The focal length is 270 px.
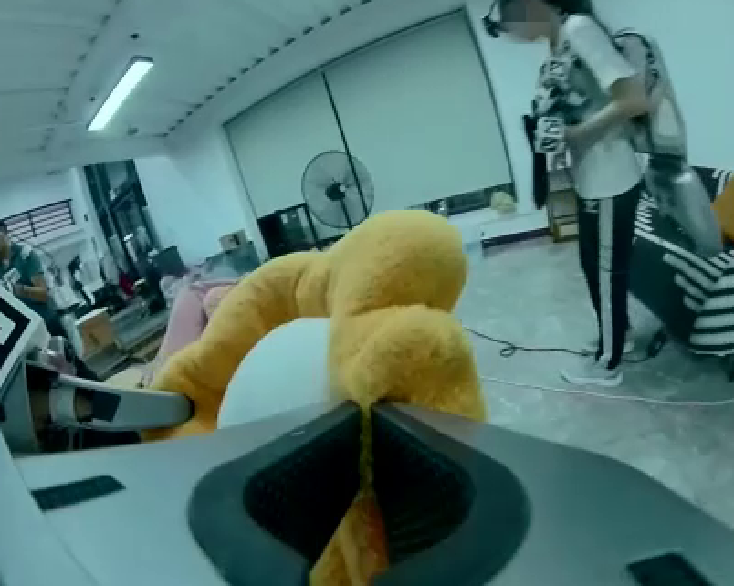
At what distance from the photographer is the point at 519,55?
1922 millimetres

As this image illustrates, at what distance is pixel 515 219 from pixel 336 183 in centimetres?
189.3

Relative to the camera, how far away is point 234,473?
0.232ft

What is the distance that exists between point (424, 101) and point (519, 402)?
116.10 inches

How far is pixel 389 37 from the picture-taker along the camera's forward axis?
2.322 metres

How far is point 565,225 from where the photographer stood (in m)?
2.257

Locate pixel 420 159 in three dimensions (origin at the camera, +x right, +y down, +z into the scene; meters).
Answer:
(0.606, -1.488, 2.857)

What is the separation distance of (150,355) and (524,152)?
4749 mm

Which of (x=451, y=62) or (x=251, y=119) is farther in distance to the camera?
(x=251, y=119)

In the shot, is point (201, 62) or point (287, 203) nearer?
point (201, 62)

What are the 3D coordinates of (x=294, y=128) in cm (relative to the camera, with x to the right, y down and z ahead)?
(-93.7, -209.4, 313.7)

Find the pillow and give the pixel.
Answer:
[349, 532]

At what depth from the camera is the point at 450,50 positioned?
2.222m

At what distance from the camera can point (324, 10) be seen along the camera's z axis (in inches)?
77.97

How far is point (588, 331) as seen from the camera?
1.230m

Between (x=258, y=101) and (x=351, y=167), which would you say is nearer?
(x=351, y=167)

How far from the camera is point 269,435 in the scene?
0.083 metres

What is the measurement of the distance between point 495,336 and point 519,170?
6.435 feet
